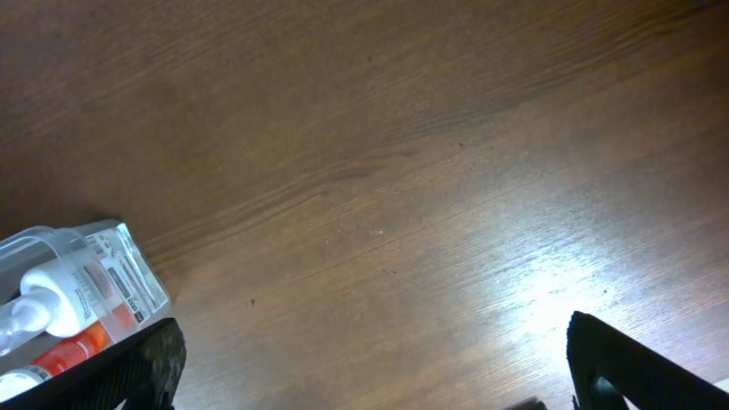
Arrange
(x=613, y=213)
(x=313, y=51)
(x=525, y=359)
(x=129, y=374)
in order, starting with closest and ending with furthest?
(x=129, y=374), (x=313, y=51), (x=613, y=213), (x=525, y=359)

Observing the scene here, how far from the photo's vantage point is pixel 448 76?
35.8cm

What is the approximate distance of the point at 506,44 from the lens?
1.158ft

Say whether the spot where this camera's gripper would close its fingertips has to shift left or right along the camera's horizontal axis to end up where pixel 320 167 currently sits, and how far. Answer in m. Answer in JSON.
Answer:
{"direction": "left", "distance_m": 0.041}

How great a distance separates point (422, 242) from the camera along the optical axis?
0.385m

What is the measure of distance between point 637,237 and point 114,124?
0.548 metres

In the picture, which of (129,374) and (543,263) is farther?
(543,263)

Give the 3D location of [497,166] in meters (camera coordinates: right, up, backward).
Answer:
(0.137, 0.037, -0.373)

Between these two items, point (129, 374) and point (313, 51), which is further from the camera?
point (313, 51)

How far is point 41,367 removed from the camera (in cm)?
27.0

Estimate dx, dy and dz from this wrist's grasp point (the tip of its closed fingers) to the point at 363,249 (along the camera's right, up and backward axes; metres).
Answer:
(0.003, -0.013, -0.292)

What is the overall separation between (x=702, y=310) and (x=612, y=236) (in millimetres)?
137

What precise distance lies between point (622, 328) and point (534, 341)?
0.098 m

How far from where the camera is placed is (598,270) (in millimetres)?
392

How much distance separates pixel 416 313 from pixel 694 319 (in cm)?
30.6

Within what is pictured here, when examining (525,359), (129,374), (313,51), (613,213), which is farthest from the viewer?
(525,359)

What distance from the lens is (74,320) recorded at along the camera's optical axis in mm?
292

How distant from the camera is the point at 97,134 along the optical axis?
36.4cm

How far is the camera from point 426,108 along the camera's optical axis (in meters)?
0.363

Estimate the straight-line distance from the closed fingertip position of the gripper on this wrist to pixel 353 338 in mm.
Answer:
329

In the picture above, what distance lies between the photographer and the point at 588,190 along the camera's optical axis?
37.8 centimetres

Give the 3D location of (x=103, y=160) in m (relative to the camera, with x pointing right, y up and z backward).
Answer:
(-0.260, 0.044, -0.368)

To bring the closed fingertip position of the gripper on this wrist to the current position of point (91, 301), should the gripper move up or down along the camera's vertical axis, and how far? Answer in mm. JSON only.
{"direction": "down", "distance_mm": 44}

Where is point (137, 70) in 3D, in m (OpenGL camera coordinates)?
(-0.217, 0.129, -0.355)

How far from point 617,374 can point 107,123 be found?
434mm

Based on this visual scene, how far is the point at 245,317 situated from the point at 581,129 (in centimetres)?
39.9

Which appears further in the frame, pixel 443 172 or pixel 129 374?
pixel 443 172
